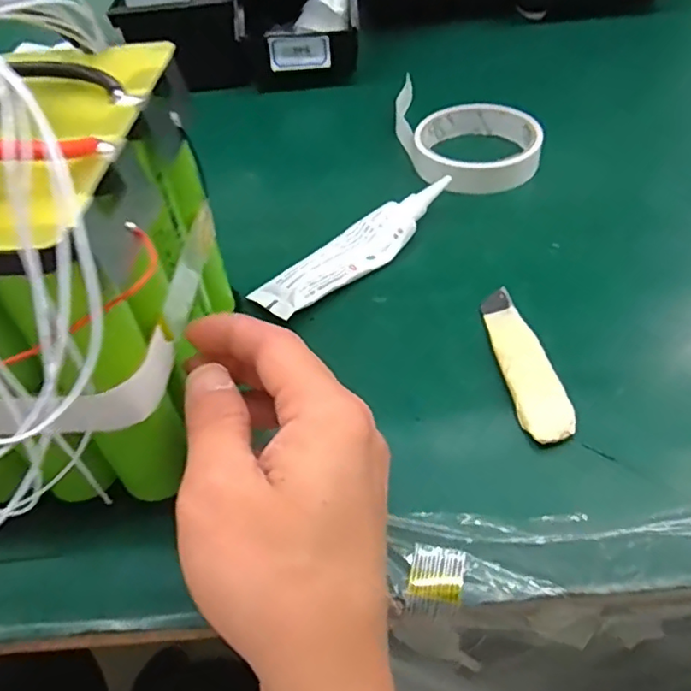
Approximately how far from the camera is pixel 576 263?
22.88 inches

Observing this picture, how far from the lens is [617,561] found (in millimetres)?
224

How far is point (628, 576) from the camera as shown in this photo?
0.223m

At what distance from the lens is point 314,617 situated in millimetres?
167

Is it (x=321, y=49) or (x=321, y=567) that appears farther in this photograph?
(x=321, y=49)

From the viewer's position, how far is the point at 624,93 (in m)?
0.551

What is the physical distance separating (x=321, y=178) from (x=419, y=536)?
41.1 cm

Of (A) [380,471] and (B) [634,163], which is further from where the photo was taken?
(B) [634,163]

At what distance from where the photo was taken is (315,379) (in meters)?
0.197

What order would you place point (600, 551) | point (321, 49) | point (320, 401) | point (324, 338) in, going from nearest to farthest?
point (320, 401) → point (600, 551) → point (324, 338) → point (321, 49)

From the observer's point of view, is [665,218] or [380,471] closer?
[380,471]

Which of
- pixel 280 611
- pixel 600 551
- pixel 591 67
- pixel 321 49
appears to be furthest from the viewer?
pixel 591 67

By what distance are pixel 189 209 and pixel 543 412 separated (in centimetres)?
18.6

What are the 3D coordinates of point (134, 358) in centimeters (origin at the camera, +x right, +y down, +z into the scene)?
(-7.4, 0.5, 21.0)

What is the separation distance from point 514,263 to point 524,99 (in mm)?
156

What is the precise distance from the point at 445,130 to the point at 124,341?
1.080 feet

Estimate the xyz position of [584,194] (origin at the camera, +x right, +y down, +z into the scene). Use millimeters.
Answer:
(230, -145, 574)

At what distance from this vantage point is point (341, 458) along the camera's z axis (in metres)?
0.180

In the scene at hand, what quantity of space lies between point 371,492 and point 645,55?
54.8cm

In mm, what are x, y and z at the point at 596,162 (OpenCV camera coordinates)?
(237, -172, 563)

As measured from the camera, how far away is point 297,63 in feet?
1.707

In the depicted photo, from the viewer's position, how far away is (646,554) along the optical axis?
22.2cm

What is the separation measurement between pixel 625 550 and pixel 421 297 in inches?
6.63
